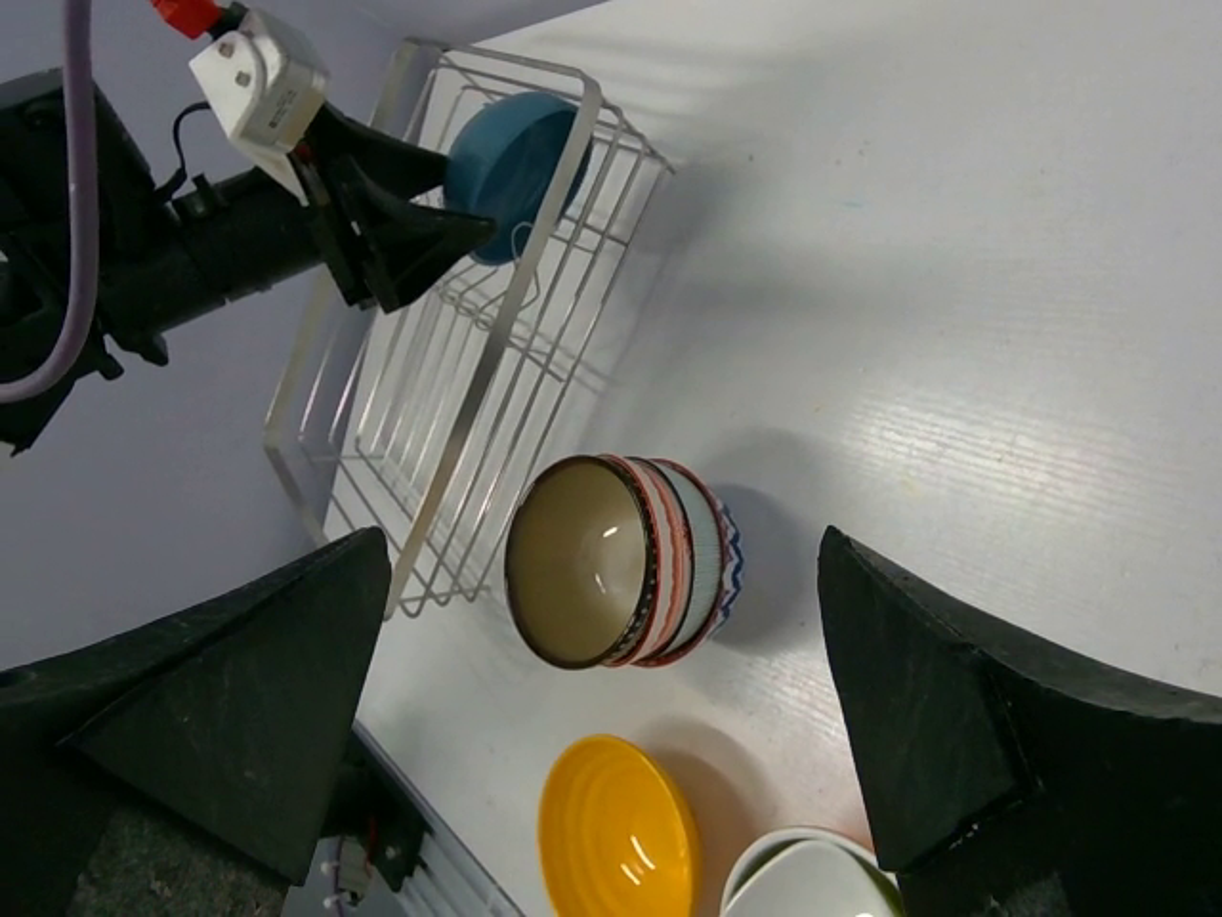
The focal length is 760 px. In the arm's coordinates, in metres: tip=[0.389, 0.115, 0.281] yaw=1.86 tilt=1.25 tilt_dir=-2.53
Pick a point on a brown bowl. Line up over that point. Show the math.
Brown bowl: pixel (579, 545)
Going straight down, the gripper lands at: (1045, 599)
Error right in the picture ≈ -0.226 m
Error up in the picture ≈ 0.038 m
Picture right, in the arm's axes = (cos(yaw), sin(yaw)) = (cos(1.86), sin(1.86)) = (-0.285, 0.958)
Picture up, in the arm's axes = (-sin(yaw), cos(yaw)) = (-0.958, -0.285)
Move = error right · picture right + error up · picture up = -0.226 · (-0.285, 0.958) + 0.038 · (-0.958, -0.285) = (0.028, -0.227) m
Target = tip + move = (0.389, 0.115) + (0.028, -0.227) = (0.417, -0.112) m
Length of the move = √(0.028² + (-0.227)²) = 0.229 m
Already lined up (within 0.02 m)? 0.229 ≥ 0.02, so no
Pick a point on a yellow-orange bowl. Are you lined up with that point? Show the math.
Yellow-orange bowl: pixel (617, 830)
Going straight down, the gripper lands at: (1045, 599)
Error right in the picture ≈ -0.255 m
Error up in the picture ≈ -0.131 m
Picture right, in the arm's axes = (cos(yaw), sin(yaw)) = (cos(1.86), sin(1.86)) = (-0.285, 0.958)
Picture up, in the arm's axes = (-sin(yaw), cos(yaw)) = (-0.958, -0.285)
Move = error right · picture right + error up · picture up = -0.255 · (-0.285, 0.958) + (-0.131) · (-0.958, -0.285) = (0.198, -0.207) m
Target = tip + move = (0.389, 0.115) + (0.198, -0.207) = (0.587, -0.092) m
Length of the move = √(0.198² + (-0.207)²) = 0.286 m
Lined up (within 0.02 m)? 0.286 ≥ 0.02, so no
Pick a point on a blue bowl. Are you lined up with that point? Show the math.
Blue bowl: pixel (506, 151)
Going straight down, the gripper lands at: (1045, 599)
Error right in the picture ≈ -0.211 m
Error up in the picture ≈ 0.259 m
Picture right, in the arm's axes = (cos(yaw), sin(yaw)) = (cos(1.86), sin(1.86)) = (-0.285, 0.958)
Picture up, in the arm's axes = (-sin(yaw), cos(yaw)) = (-0.958, -0.285)
Move = error right · picture right + error up · picture up = -0.211 · (-0.285, 0.958) + 0.259 · (-0.958, -0.285) = (-0.188, -0.276) m
Target = tip + move = (0.389, 0.115) + (-0.188, -0.276) = (0.201, -0.161) m
Length of the move = √((-0.188)² + (-0.276)²) = 0.334 m
Lined up (within 0.02 m)? 0.334 ≥ 0.02, so no
